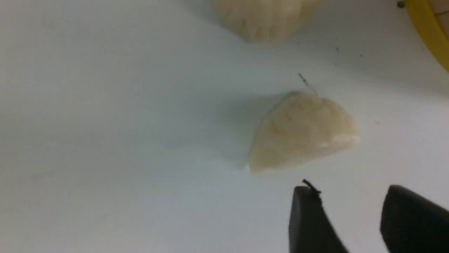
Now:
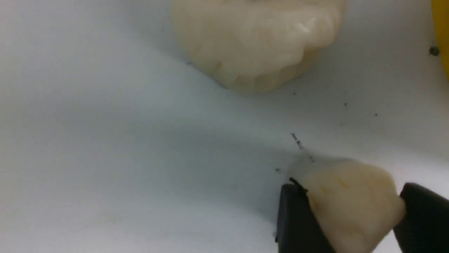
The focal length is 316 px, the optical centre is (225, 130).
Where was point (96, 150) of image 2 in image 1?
[162, 104]
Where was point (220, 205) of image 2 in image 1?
[249, 138]
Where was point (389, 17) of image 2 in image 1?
out of view
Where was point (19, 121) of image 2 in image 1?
[113, 87]
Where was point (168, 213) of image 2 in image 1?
[214, 146]
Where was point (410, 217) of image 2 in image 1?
on the gripper
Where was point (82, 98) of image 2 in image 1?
[152, 69]
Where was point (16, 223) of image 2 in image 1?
[113, 158]
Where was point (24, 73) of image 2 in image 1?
[115, 56]
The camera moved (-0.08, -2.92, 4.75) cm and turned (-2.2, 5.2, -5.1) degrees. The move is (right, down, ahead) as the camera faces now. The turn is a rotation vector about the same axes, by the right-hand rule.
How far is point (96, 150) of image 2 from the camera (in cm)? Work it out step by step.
In image 1: (162, 104)
Lens distortion: small
Corrected for the turn = (162, 104) rotated by (2.2, -5.2, 5.1) degrees = (134, 84)
Shift in y = 84 - 150 = -66 px
Pixels from centre = 84 - 130 = -46 px
Depth = (focal length · move down - pixels from centre · move ahead) / shift = (316 · (-2.92) - (-46) · 4.75) / (-66) = (-922.72 - (-218.5)) / (-66) = -704.22 / (-66) = 10.7 cm
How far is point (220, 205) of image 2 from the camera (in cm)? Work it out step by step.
In image 1: (249, 138)
Lens distortion: small
Corrected for the turn = (249, 138) rotated by (2.2, -5.2, 5.1) degrees = (220, 127)
Shift in y = 127 - 205 = -78 px
Pixels from centre = 127 - 130 = -3 px
Depth = (focal length · move down - pixels from centre · move ahead) / shift = (316 · (-2.92) - (-3) · 4.75) / (-78) = (-922.72 - (-14.25)) / (-78) = -908.47 / (-78) = 11.6 cm
